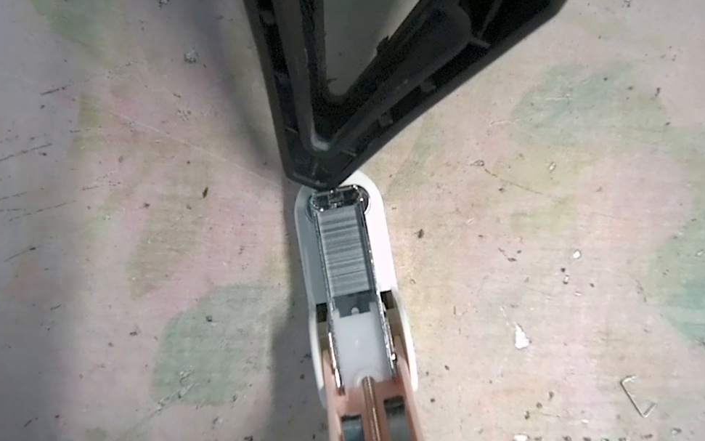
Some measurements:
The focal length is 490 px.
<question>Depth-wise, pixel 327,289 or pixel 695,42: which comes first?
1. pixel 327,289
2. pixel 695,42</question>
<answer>1.</answer>
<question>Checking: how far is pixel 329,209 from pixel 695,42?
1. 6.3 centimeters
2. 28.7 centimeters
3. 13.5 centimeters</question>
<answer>3.</answer>
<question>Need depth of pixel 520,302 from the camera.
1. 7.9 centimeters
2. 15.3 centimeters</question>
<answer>2.</answer>
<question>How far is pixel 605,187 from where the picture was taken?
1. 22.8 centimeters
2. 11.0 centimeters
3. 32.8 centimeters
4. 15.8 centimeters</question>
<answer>4.</answer>
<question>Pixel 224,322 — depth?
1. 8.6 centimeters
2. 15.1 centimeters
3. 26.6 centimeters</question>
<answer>2.</answer>
